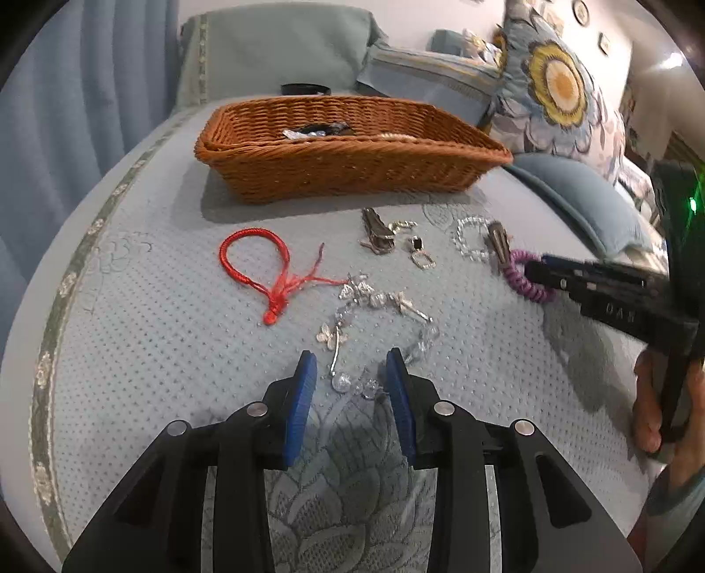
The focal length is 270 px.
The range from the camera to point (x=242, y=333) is 5.2 in.
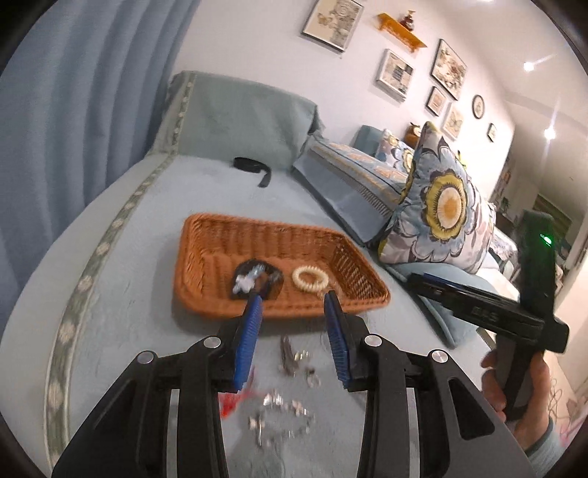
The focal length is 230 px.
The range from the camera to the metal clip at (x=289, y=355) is 9.6 in.
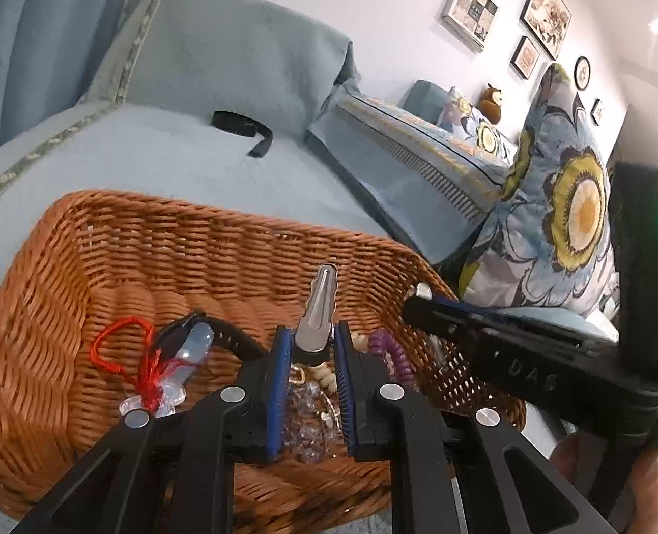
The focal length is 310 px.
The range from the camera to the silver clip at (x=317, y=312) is 5.5 in.
